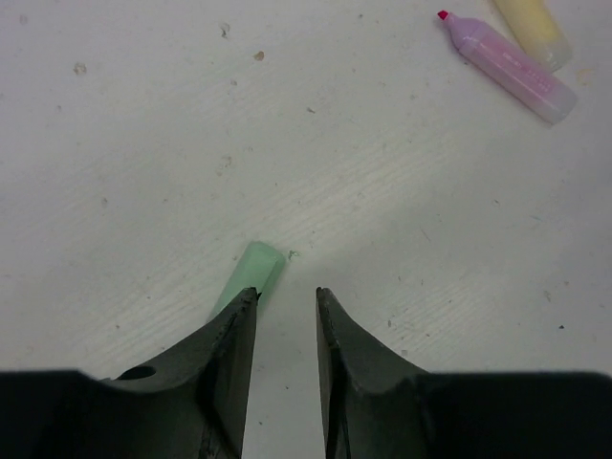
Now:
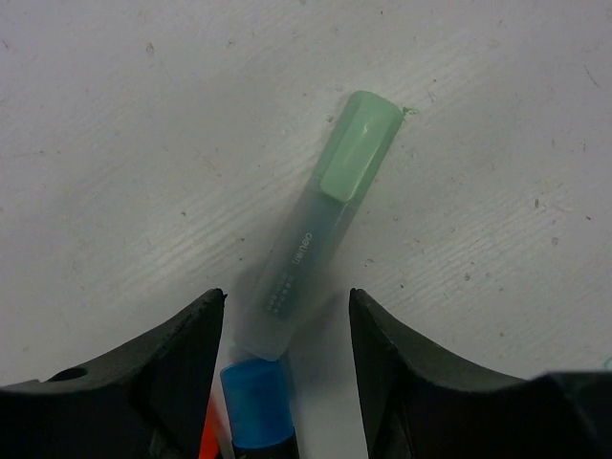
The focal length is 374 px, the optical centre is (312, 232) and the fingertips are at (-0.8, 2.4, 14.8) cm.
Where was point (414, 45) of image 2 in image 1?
[299, 207]
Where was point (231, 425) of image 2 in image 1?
out of view
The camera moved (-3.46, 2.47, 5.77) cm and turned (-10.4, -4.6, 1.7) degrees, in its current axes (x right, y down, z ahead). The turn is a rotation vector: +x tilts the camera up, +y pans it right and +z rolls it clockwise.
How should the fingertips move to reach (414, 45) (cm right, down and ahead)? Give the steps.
Same point in image 1: (299, 207)
Lens distortion: small
Without the rotation = (299, 207) rotated by (10.4, 4.6, -1.7) degrees = (327, 137)
Shift in y = 137 - 45 = 92 px
Pixels from centre = 137 - 232 = -95 px
Depth = (focal length * move down - pixels from centre * move ahead) / shift = (374 * 2.47 - (-95) * 5.77) / 92 = (923.78 - (-548.15)) / 92 = 1471.93 / 92 = 16.0 cm
Right of the camera = (x - centre x) * depth / focal length = (414 - 312) * 16.0 / 374 = 4.4 cm
Down from the camera = (y - centre y) * depth / focal length = (45 - 232) * 16.0 / 374 = -8.0 cm
Offset = (right, down, depth) - fingertips = (4.4, -8.0, 16.0) - (-0.8, 2.4, 14.8) = (5.2, -10.4, 1.2) cm
Between the fingers? no
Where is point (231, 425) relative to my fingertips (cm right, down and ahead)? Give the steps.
Same point in image 1: out of view, so can't triangulate
Estimated depth ≈ 15.7 cm
Right of the camera = (x - centre x) * depth / focal length = (231 - 312) * 15.7 / 374 = -3.4 cm
Down from the camera = (y - centre y) * depth / focal length = (425 - 232) * 15.7 / 374 = 8.1 cm
Offset = (right, down, depth) - fingertips = (-3.4, 8.1, 15.7) - (-0.8, 2.4, 14.8) = (-2.6, 5.7, 0.9) cm
Between the fingers? no
